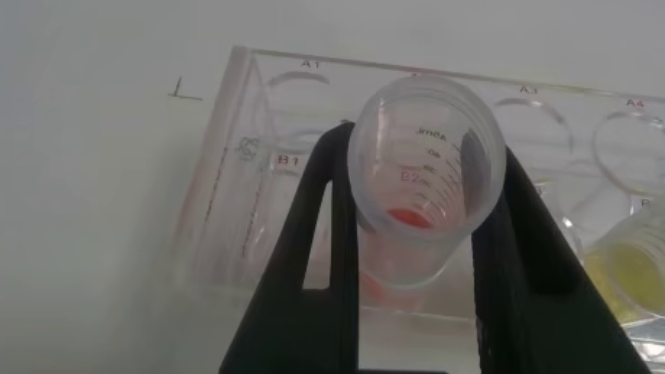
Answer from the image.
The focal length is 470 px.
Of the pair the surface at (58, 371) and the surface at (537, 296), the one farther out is the surface at (58, 371).
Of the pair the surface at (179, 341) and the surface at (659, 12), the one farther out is the surface at (659, 12).
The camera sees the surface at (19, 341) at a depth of 8.3 inches.
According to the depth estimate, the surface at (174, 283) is 8.4 inches from the camera.
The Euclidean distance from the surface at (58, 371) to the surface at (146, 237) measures 2.5 inches.
